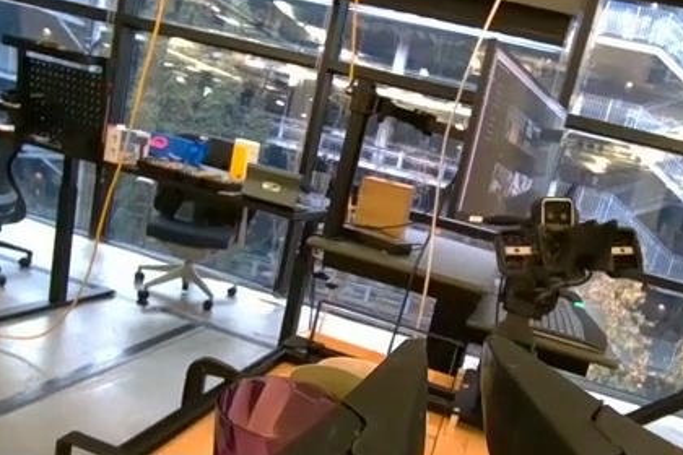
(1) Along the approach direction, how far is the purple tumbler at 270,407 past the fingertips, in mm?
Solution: approx. 243 millimeters
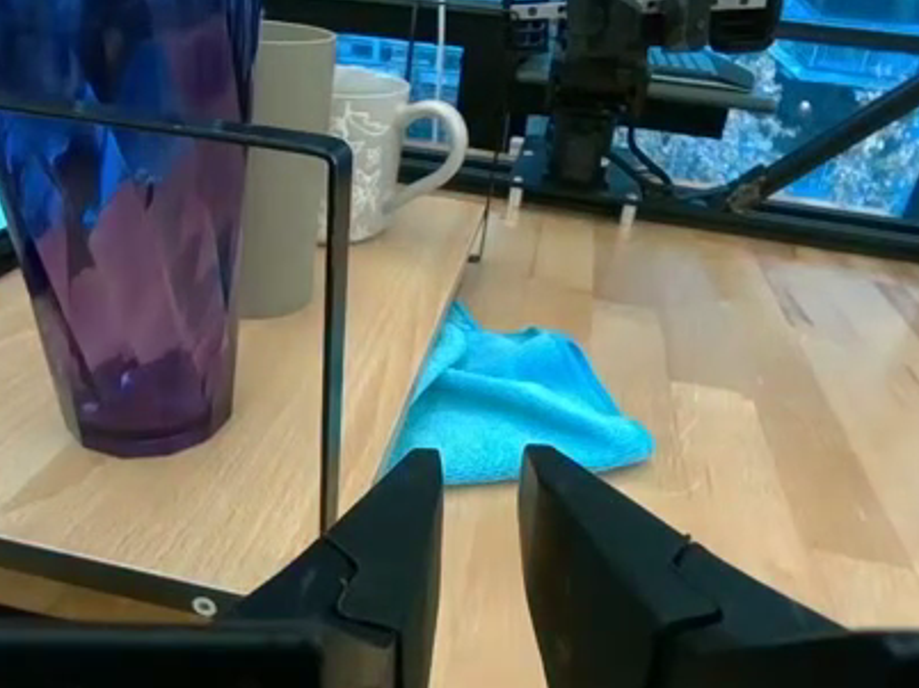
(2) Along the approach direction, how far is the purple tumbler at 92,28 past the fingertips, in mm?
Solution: approx. 104 millimeters
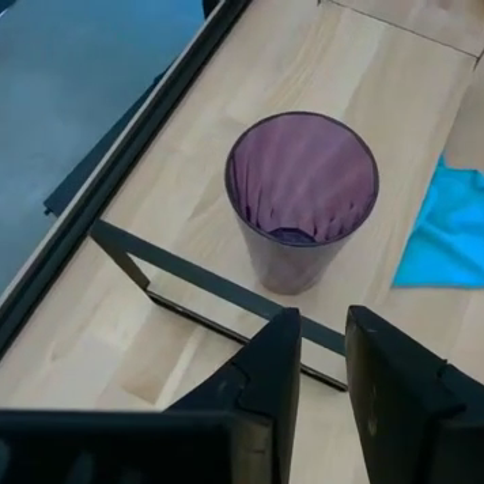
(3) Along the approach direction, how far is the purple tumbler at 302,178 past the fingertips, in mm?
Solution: approx. 218 millimeters
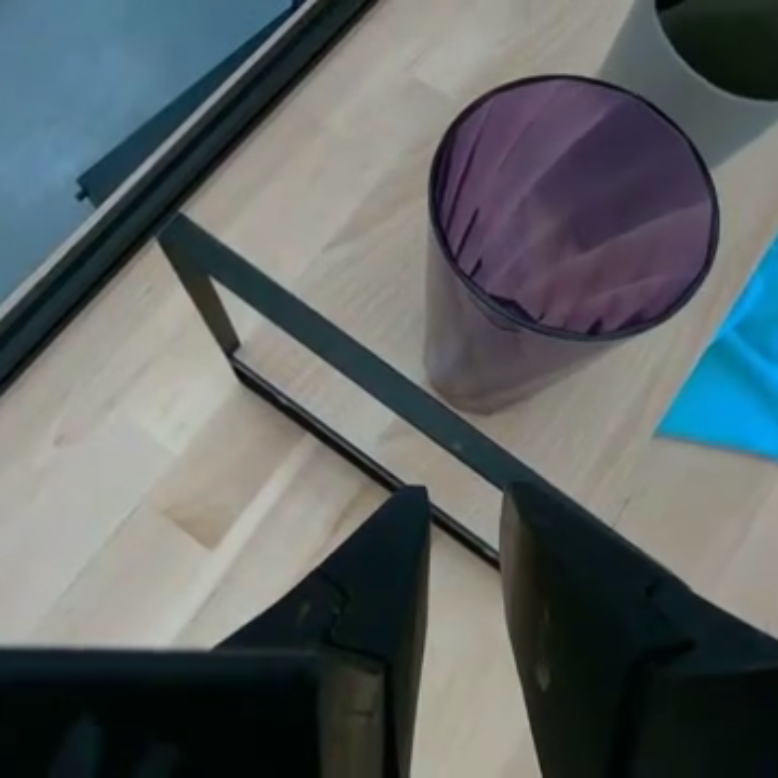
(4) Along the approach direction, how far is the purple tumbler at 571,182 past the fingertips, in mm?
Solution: approx. 171 millimeters
